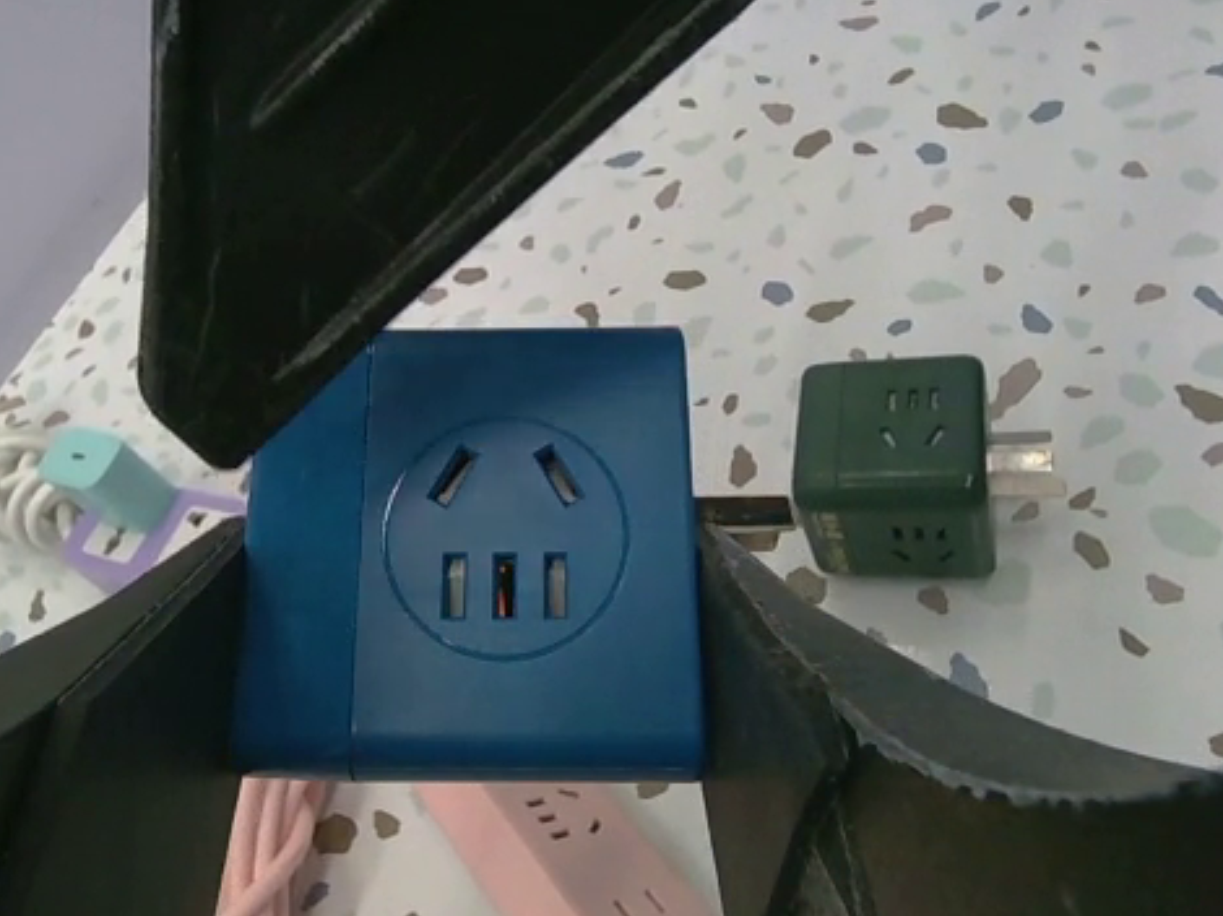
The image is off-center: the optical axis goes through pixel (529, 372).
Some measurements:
Operator: Measured from the camera, what are the coordinates of the long pink plastic power strip along x right, y down, z forward? Please use m.
Robot: (0.018, 0.145, 0.275)
